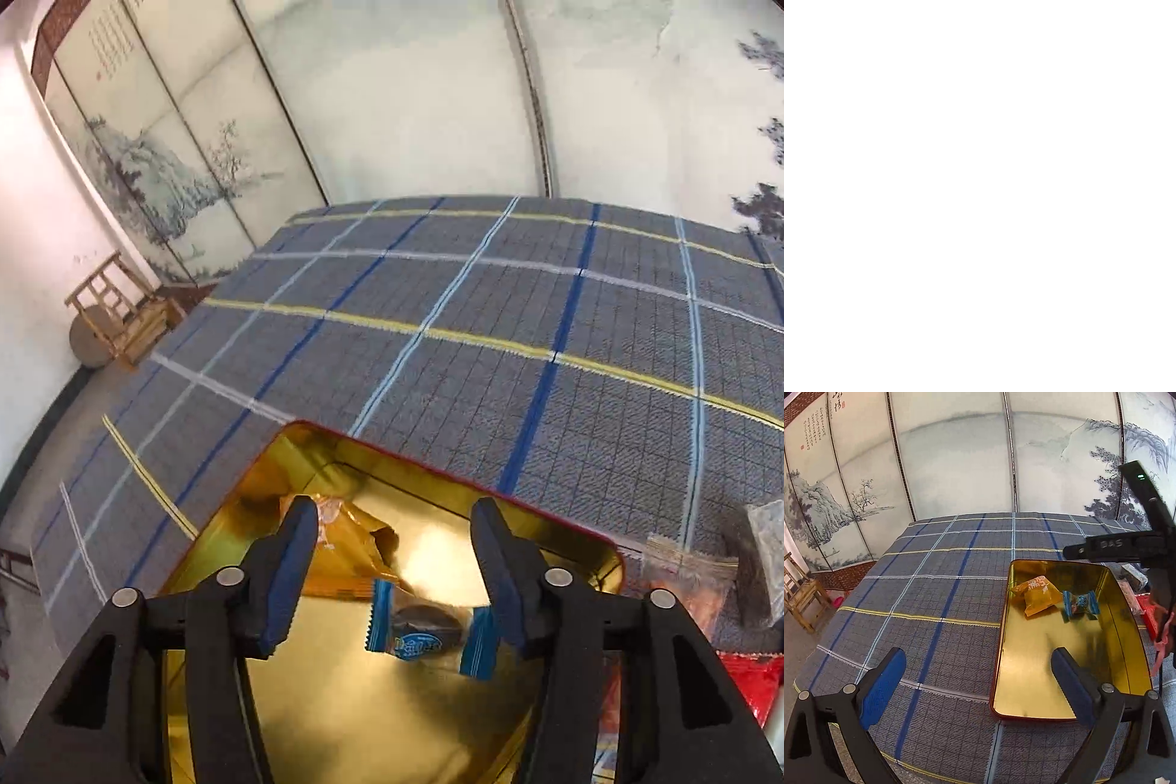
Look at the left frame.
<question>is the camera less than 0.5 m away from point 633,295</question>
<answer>yes</answer>
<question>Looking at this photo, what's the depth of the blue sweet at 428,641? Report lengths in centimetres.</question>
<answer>12.2 cm</answer>
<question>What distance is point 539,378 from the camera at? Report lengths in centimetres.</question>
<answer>22.3 cm</answer>
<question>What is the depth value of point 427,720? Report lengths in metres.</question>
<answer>0.118 m</answer>
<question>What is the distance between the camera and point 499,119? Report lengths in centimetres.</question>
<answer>45.6 cm</answer>
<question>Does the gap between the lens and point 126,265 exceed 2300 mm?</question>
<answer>no</answer>
